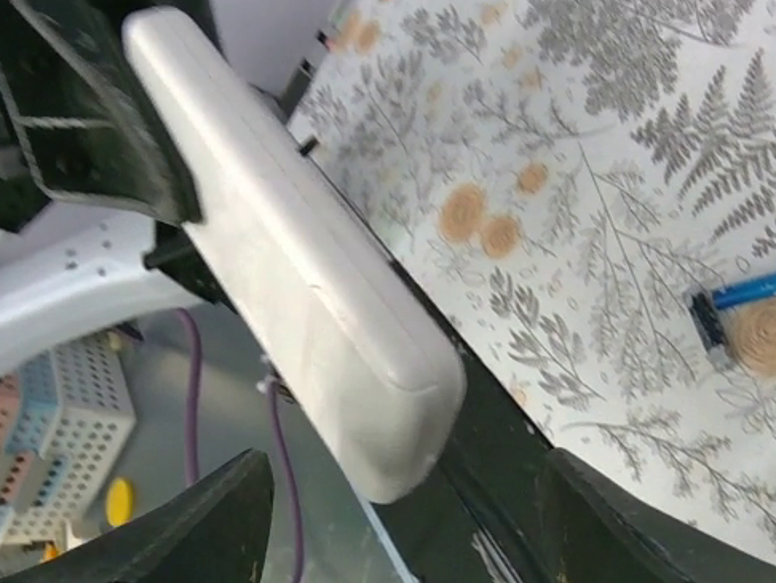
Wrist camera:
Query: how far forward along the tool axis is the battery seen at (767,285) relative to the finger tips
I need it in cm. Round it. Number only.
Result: 14
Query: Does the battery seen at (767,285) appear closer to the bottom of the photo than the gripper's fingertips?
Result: no
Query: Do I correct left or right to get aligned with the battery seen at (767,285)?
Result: right
